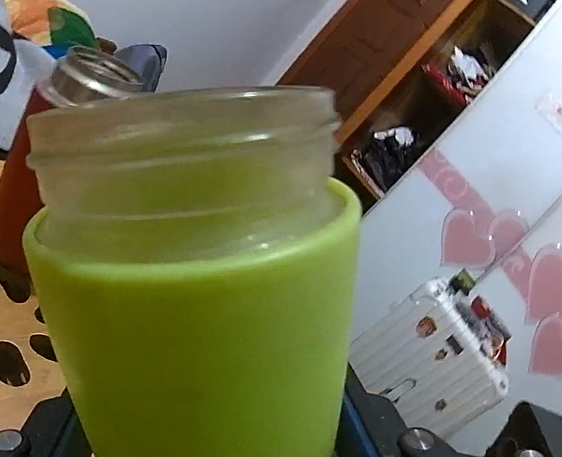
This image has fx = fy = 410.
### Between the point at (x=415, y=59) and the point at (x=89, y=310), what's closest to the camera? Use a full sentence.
Checking the point at (x=415, y=59) against the point at (x=89, y=310), the one with less depth is the point at (x=89, y=310).

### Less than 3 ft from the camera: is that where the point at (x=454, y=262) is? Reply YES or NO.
NO.

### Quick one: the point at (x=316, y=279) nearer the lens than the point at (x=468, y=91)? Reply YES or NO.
YES.

